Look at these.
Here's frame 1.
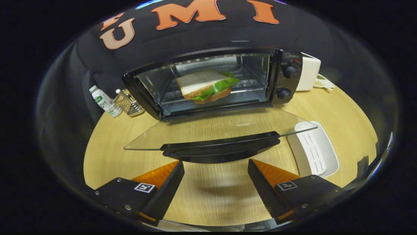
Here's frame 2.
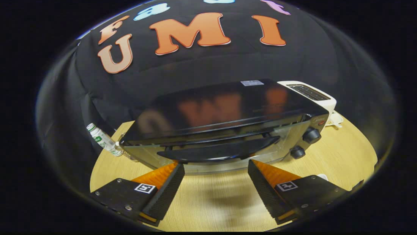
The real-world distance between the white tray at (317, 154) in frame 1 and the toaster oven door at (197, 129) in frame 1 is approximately 294 millimeters.
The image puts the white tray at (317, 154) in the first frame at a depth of 173 millimeters.
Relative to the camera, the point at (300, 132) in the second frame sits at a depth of 168 millimeters.
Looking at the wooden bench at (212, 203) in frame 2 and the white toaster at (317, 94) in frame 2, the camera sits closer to the wooden bench.
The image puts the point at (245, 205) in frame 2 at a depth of 201 millimeters.
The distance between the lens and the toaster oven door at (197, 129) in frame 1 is 314 millimeters.
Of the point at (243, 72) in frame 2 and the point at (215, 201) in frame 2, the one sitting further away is the point at (243, 72) in frame 2.
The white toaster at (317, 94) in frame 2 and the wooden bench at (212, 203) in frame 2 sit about 467 millimeters from each other.
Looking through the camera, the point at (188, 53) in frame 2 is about 564 millimeters away.
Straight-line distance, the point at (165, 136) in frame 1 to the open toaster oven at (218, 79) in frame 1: 214 millimeters.
